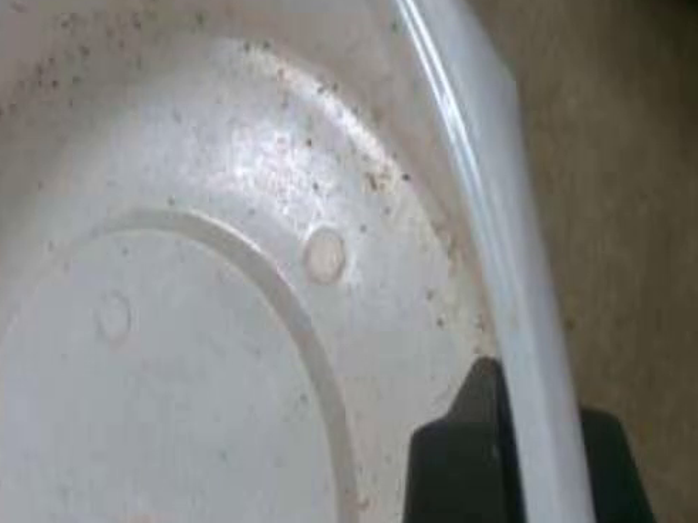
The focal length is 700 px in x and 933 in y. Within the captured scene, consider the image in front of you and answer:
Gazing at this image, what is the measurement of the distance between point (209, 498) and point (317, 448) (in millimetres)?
33

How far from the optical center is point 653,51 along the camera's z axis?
652 mm

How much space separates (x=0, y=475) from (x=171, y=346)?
6.2 cm

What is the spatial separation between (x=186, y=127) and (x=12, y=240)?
61 mm

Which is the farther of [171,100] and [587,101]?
[587,101]

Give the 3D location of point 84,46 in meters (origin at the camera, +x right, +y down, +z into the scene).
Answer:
(-0.072, -0.044, 0.208)

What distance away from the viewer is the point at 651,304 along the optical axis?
647 mm

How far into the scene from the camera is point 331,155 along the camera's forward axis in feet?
0.616

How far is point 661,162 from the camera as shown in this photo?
2.117 ft

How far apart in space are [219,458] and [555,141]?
58.2cm

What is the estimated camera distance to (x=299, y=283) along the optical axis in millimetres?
190

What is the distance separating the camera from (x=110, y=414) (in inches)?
8.12

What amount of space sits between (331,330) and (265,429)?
2.7 centimetres

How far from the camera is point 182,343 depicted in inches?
7.90

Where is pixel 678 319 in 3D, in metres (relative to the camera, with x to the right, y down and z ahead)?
(0.318, 0.040, 0.633)

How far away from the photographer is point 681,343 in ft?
2.070

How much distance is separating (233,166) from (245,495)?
0.067 metres

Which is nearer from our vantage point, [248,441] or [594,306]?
[248,441]

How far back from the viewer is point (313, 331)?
0.615ft

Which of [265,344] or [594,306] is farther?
[594,306]

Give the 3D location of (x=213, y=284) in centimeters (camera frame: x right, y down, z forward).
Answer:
(-3.6, 0.5, 19.9)
